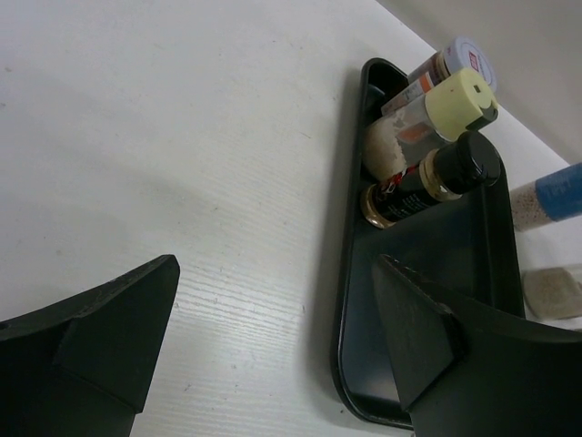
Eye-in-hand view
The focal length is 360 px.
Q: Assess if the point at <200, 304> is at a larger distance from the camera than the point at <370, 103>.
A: no
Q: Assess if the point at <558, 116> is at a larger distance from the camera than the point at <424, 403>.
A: yes
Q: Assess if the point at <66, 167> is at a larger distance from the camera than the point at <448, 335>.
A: yes
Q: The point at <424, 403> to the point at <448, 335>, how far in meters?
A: 0.027 meters
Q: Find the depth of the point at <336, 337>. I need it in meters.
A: 0.240 meters
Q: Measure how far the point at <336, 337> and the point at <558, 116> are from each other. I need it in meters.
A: 0.623 meters
